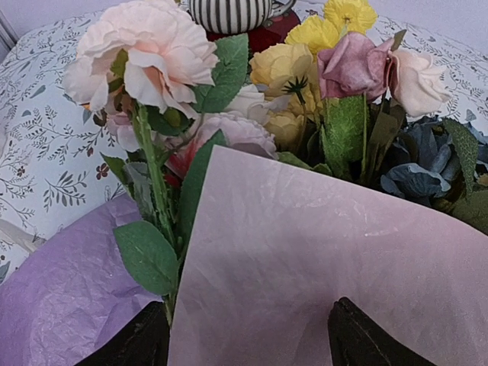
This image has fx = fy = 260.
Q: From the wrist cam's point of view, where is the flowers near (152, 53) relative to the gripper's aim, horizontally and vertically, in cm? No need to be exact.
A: 4 cm to the left; 9 cm up.
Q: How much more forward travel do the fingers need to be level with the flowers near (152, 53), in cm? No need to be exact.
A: Roughly 5 cm.
